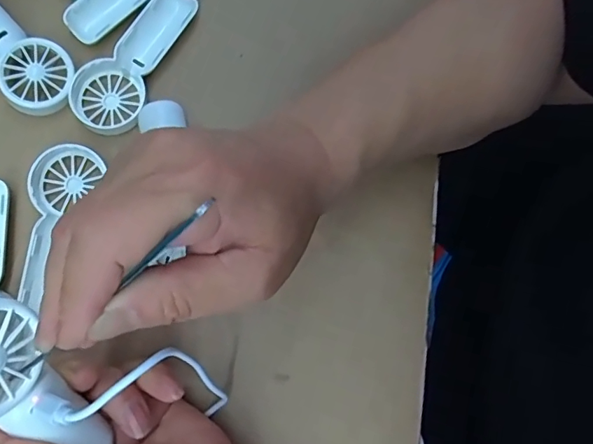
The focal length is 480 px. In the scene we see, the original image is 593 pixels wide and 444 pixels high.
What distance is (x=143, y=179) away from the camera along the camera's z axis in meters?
0.159

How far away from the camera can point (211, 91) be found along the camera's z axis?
1.066 feet

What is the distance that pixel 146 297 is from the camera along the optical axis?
0.550 feet

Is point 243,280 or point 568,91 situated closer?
point 243,280

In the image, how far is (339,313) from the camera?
316 millimetres

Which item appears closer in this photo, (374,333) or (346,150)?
(346,150)

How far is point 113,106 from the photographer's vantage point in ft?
0.989

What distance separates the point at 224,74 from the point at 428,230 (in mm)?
172

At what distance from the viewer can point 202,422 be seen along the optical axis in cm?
27.7

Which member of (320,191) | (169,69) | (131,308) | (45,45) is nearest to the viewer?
(131,308)

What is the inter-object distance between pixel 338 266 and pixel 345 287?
0.043 feet

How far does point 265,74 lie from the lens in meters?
0.324

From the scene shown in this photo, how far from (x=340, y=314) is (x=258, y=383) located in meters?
0.065

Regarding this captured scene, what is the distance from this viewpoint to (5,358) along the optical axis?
18.8 centimetres

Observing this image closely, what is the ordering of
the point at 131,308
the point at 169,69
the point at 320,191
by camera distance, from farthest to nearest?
the point at 169,69
the point at 320,191
the point at 131,308

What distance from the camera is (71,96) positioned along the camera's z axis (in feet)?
0.934

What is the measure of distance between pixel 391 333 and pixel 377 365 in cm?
2.1

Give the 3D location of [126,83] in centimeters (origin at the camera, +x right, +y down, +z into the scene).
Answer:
(-11.5, -9.4, 30.6)

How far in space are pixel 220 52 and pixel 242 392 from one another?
0.221 m

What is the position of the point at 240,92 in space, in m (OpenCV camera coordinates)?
(-0.039, -0.091, 0.326)

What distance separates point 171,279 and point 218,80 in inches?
7.64

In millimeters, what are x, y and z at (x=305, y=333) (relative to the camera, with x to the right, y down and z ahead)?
(3, 67, 313)
